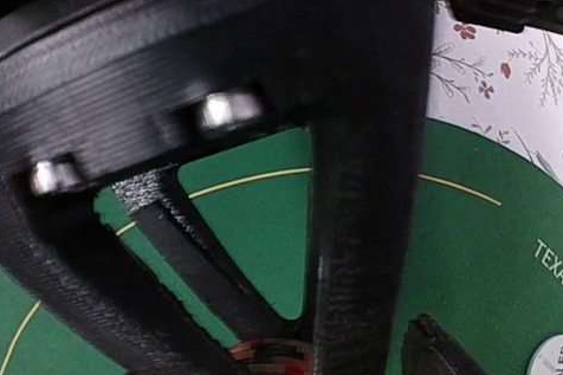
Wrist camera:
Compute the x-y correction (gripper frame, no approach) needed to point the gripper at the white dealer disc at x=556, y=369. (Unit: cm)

right 15.6 and down 11.9

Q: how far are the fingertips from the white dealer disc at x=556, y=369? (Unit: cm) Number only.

20.0

